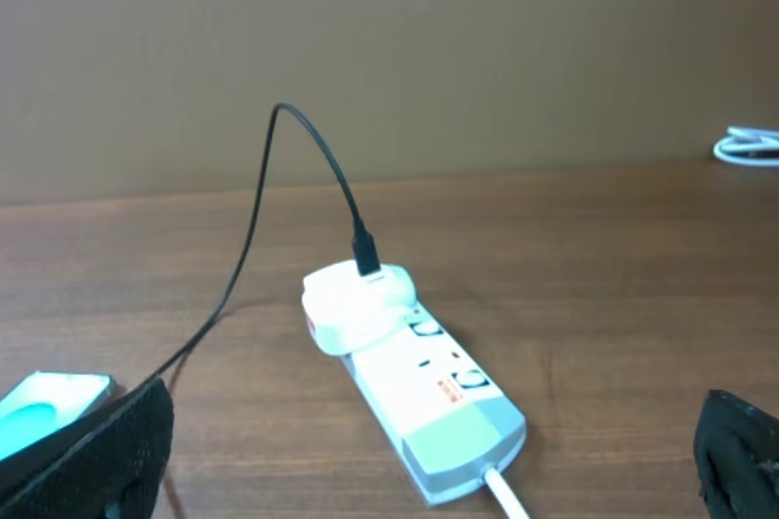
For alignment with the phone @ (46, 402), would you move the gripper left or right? left
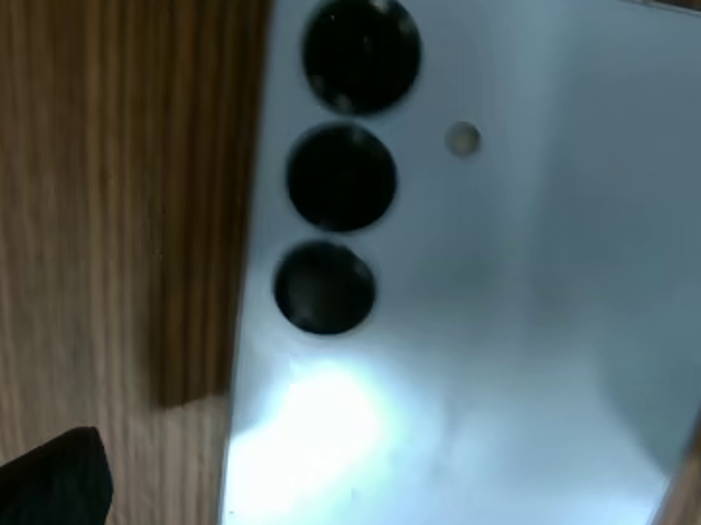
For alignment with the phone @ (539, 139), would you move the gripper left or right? right
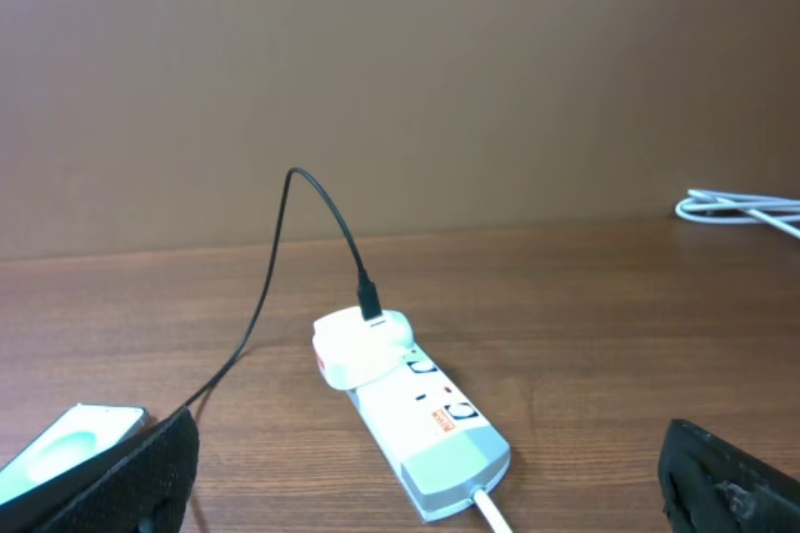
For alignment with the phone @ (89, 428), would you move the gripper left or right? left
